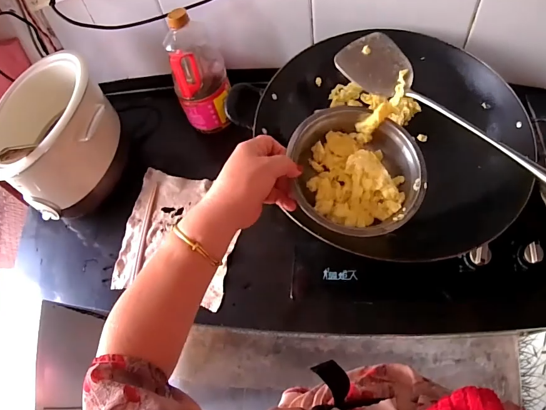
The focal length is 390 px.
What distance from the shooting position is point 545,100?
66.1 cm

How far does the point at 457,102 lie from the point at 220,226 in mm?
469

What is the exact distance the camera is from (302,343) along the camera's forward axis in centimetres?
137.2

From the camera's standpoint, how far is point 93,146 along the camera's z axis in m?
0.645

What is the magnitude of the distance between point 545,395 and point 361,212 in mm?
999

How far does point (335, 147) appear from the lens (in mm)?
473

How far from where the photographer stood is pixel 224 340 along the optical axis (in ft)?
4.622

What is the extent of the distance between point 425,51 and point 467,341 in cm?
112.3

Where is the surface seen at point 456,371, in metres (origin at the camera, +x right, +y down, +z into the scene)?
(0.657, 0.635, 1.225)

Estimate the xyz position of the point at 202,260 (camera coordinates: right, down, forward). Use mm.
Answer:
(-69, 52, 365)

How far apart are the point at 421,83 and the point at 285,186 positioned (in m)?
0.357

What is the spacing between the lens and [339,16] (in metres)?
0.649

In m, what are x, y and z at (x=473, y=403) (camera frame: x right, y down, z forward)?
(0.148, 0.158, 0.242)

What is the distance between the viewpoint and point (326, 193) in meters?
0.456

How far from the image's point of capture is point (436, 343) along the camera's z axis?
1.265m

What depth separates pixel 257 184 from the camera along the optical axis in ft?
1.262
